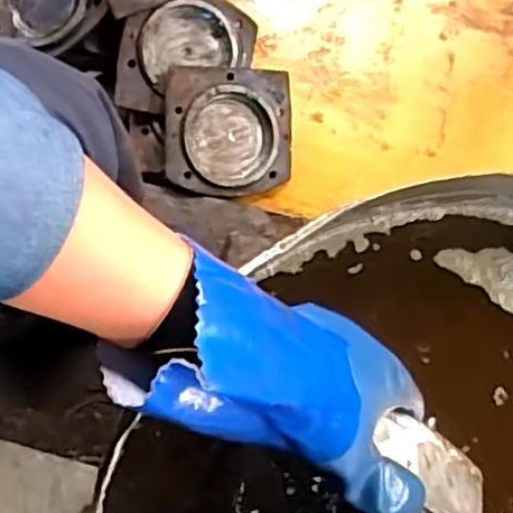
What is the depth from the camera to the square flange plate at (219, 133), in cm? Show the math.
Opposite edges: (225, 68), (225, 198)
Actual span parallel to the image plane ≈ 14.7 cm
Span in the image = 198 − 68 = 130 px
Focal length ≈ 720 px
Distance = focal length × actual span ÷ span in the image = 720 × 14.7 ÷ 130 = 81.4 cm
